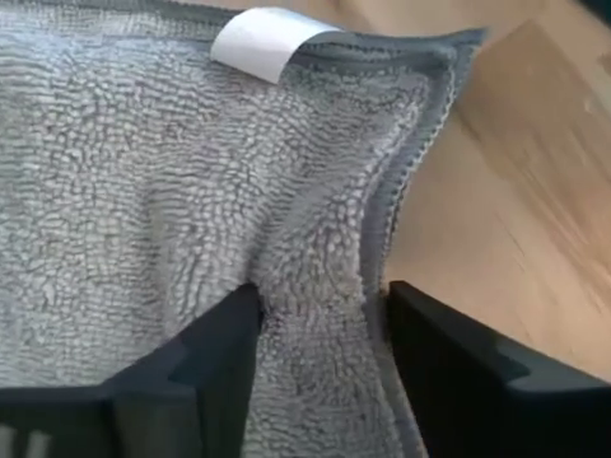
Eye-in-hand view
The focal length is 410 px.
[request] Estimate the camera's range to the spot at pixel x=469, y=37. [inches] Answer in a sentence.
[reply] The depth is 4.5 inches.
[request] What depth would a depth sensor at the camera report for the spot at pixel x=481, y=209, in inches? Answer in a sentence.
[reply] The spot at pixel x=481, y=209 sits about 4.4 inches away.
[request] Could you estimate how far the spot at pixel x=391, y=22 is from the camera, in inches? Tell me briefly.
[reply] Depth: 4.7 inches.
